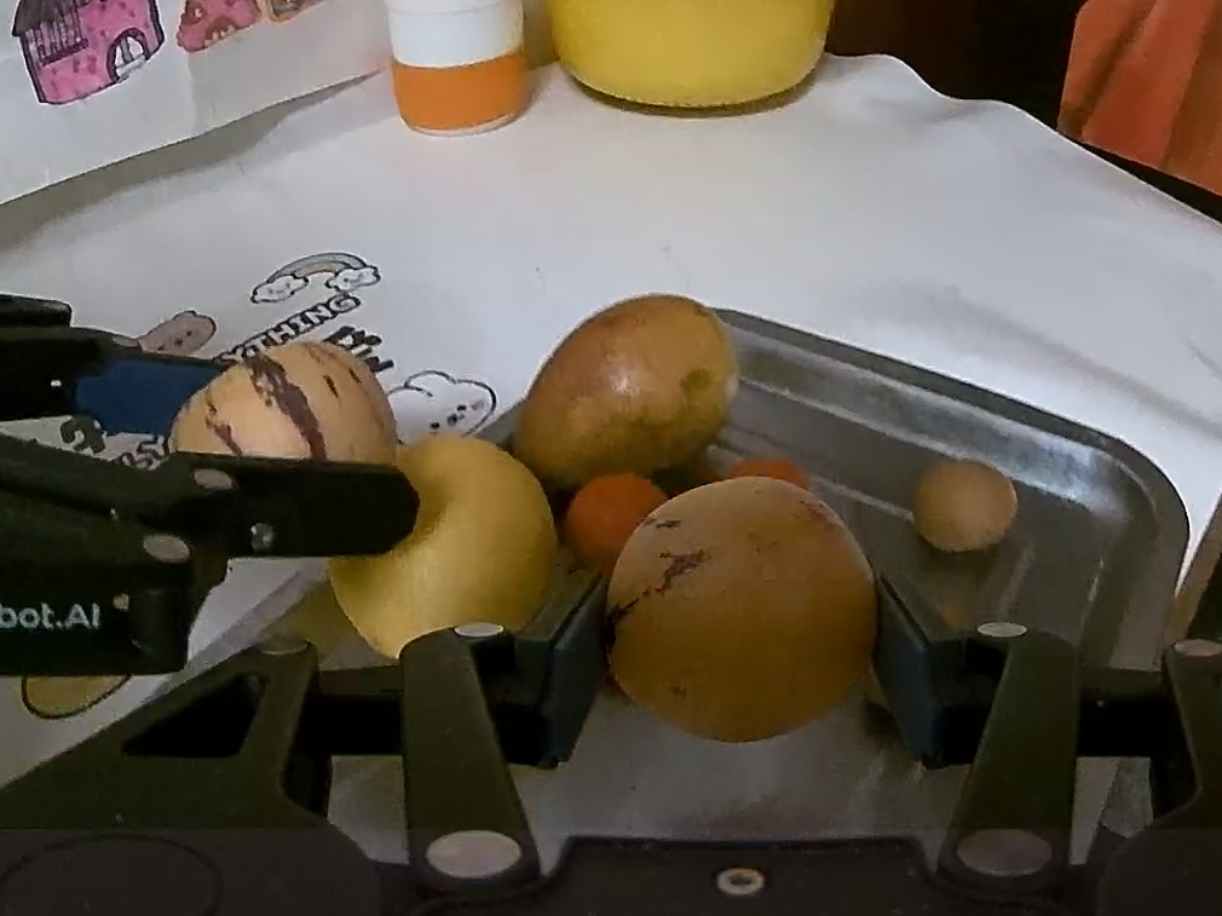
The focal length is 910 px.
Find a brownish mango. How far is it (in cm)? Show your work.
Position in the image: (629, 389)
Edges: (516, 417), (737, 365)
Size in pixels = sqrt((737 - 516)^2 + (417 - 365)^2) = 227 px
Actual size: about 6.7 cm
Distance from the camera = focal length * actual size / size in pixels = 910 * 6.7 / 227 = 26.9 cm
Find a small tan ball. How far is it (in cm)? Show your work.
Position in the image: (963, 500)
Edges: (906, 503), (1018, 511)
Size in pixels = sqrt((1018 - 906)^2 + (511 - 503)^2) = 112 px
Actual size: about 3.2 cm
Distance from the camera = focal length * actual size / size in pixels = 910 * 3.2 / 112 = 26.0 cm
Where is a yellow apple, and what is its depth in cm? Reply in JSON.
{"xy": [445, 546], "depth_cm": 19.3}
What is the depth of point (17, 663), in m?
0.086
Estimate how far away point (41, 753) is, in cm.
17.4
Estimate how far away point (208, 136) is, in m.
0.424
